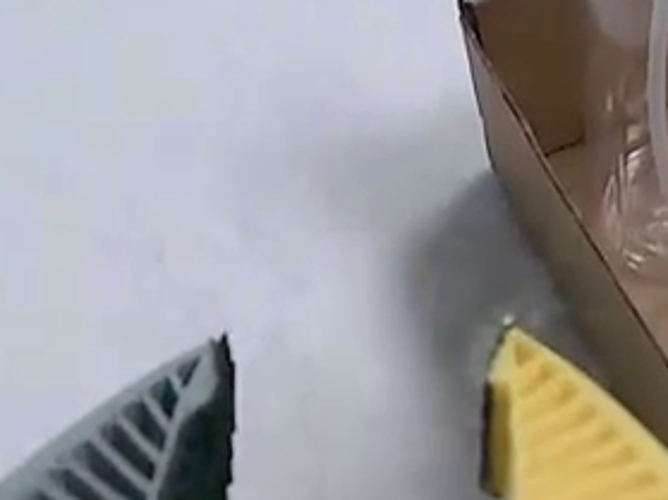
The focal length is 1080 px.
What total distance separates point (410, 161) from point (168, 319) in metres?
0.071

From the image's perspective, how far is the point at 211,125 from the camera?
293 millimetres

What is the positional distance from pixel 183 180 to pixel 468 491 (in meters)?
0.115

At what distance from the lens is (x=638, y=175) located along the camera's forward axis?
0.218 m

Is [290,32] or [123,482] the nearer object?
[123,482]

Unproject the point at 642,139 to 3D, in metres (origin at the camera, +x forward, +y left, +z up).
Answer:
(0.210, -0.060, 0.021)

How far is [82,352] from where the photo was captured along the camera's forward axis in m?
0.254

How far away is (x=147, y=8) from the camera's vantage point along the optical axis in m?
0.332

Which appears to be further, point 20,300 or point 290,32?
point 290,32

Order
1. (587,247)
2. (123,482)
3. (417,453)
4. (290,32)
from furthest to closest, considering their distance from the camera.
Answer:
(290,32)
(417,453)
(587,247)
(123,482)

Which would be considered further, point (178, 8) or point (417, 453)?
point (178, 8)

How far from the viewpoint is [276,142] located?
0.283 meters

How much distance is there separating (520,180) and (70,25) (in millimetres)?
173

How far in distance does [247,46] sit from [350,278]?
9.3cm

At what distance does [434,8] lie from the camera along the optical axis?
303 mm

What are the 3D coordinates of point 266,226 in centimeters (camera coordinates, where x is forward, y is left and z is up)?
(26.6, 1.7, 0.6)

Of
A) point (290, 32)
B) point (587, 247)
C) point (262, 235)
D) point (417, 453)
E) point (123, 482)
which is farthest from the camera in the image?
point (290, 32)

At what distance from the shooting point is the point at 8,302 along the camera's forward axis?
26.9cm

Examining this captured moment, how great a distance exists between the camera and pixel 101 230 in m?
0.278

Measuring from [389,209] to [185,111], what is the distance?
0.073 metres

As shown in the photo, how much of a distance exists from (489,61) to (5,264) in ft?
0.449

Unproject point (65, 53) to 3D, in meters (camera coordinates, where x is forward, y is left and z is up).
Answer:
(0.327, 0.083, 0.060)

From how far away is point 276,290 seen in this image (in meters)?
0.253
